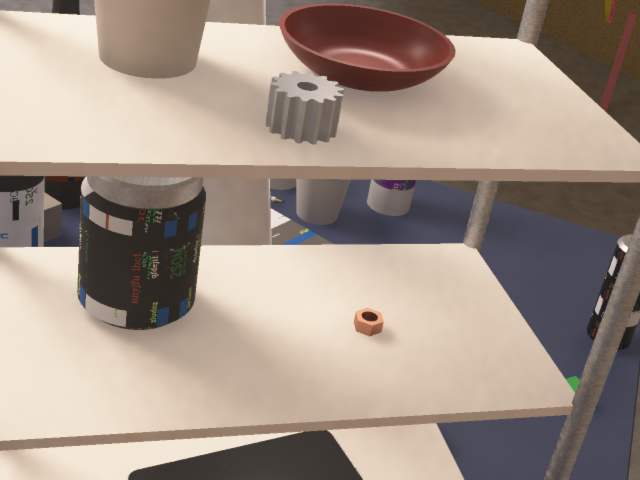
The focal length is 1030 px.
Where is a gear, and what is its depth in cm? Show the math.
Pixel: (304, 107)
Edges: (268, 102), (339, 112)
Span in pixels = sqrt((339 - 268)**2 + (112 - 102)**2) = 72 px
Real span ~ 3.4 cm
Depth = focal length * real span / span in pixels = 1030 * 3.4 / 72 = 48.6 cm
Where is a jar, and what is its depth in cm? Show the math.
Pixel: (139, 248)
Edges: (79, 250), (199, 255)
Span in pixels = sqrt((199 - 79)**2 + (255 - 250)**2) = 120 px
Real span ~ 6.7 cm
Depth = focal length * real span / span in pixels = 1030 * 6.7 / 120 = 57.5 cm
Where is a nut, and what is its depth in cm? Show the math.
Pixel: (368, 322)
Edges: (354, 322), (383, 322)
Span in pixels = 383 - 354 = 29 px
Real span ~ 1.8 cm
Depth = focal length * real span / span in pixels = 1030 * 1.8 / 29 = 63.9 cm
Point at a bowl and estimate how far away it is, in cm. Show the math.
Pixel: (365, 46)
Edges: (281, 31), (447, 64)
Span in pixels = sqrt((447 - 281)**2 + (64 - 31)**2) = 169 px
Real span ~ 8.8 cm
Depth = focal length * real span / span in pixels = 1030 * 8.8 / 169 = 53.6 cm
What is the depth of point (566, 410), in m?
0.60
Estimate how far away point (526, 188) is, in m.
3.57
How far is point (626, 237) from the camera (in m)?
1.18
